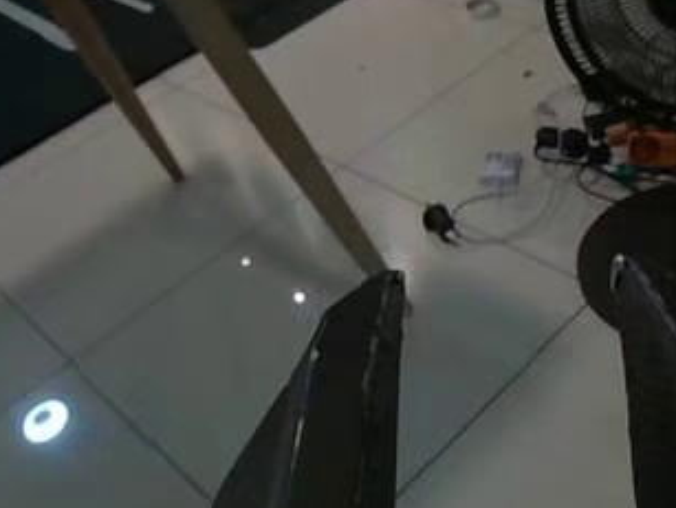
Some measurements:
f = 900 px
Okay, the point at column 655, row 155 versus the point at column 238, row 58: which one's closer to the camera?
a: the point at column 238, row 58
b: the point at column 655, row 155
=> a
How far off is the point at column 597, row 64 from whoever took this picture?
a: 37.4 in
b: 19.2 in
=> a
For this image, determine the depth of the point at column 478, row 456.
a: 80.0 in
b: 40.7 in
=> b
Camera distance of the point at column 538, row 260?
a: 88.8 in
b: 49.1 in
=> b
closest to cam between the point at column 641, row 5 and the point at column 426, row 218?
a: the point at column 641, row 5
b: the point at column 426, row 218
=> a
